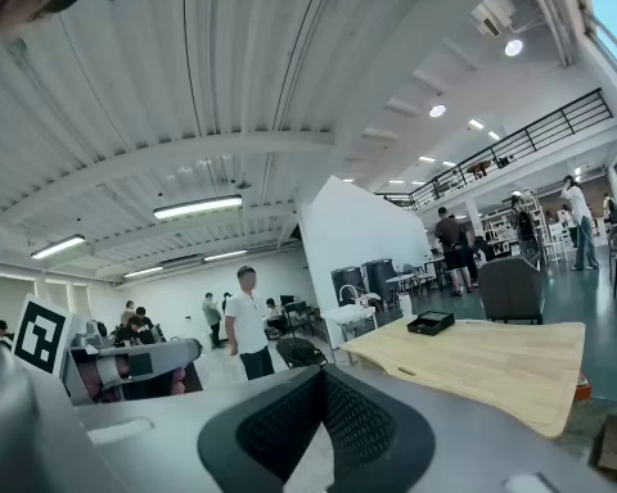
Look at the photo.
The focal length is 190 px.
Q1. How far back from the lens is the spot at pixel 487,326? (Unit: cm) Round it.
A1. 85 cm

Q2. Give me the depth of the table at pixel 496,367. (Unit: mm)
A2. 490 mm

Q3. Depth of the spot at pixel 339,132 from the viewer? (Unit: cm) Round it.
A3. 199 cm

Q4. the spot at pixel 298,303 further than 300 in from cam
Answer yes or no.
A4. no

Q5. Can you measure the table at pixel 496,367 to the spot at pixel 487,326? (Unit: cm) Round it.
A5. 49 cm

